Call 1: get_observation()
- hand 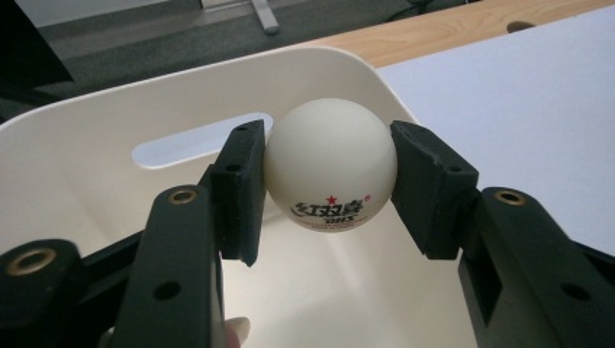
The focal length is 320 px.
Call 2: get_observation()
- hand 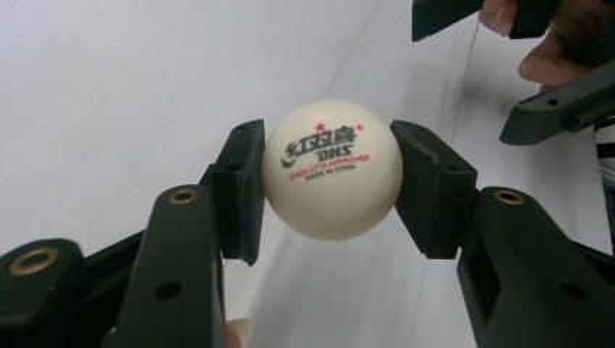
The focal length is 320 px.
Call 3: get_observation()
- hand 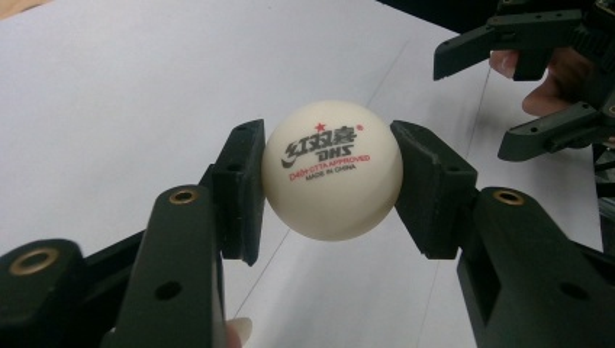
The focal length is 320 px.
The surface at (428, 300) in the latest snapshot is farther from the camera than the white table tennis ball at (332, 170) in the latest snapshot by ten centimetres.
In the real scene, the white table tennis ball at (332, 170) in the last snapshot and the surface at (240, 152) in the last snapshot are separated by three centimetres, point to point.
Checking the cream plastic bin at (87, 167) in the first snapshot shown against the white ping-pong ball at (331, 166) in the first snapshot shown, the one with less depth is the white ping-pong ball.
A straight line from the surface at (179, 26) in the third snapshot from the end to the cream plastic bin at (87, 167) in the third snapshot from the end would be one hundred fifty-two centimetres long.
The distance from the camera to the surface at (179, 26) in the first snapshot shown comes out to one hundred forty-four centimetres.
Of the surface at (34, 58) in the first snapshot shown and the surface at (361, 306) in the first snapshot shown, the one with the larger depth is the surface at (34, 58) in the first snapshot shown.
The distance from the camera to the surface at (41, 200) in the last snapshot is eighteen centimetres.
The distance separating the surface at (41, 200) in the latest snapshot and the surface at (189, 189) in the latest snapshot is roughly sixteen centimetres.
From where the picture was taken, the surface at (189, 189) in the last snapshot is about eight centimetres away.
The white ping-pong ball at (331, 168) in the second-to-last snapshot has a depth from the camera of seven centimetres.
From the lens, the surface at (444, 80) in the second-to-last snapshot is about twenty-five centimetres away.
